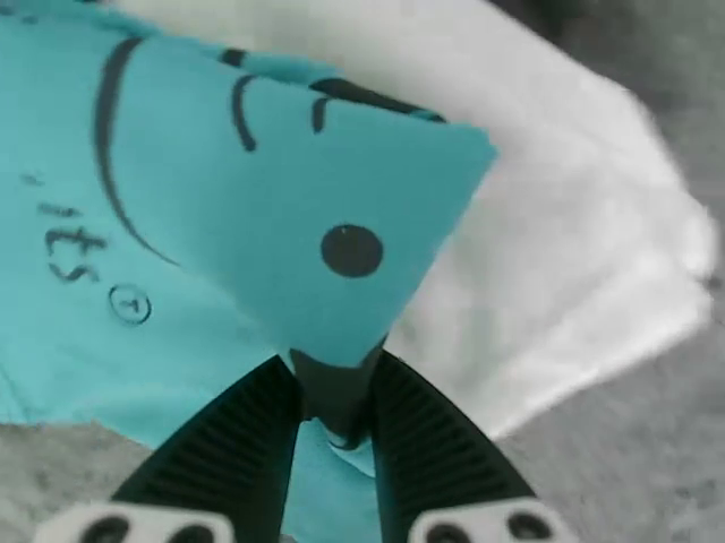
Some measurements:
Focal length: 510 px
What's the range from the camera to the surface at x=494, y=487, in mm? 85 millimetres
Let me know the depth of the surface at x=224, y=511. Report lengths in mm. 80 millimetres
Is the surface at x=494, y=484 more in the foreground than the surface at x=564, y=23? yes
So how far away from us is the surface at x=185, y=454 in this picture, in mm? 88 millimetres
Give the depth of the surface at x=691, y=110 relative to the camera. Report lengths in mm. 161 millimetres
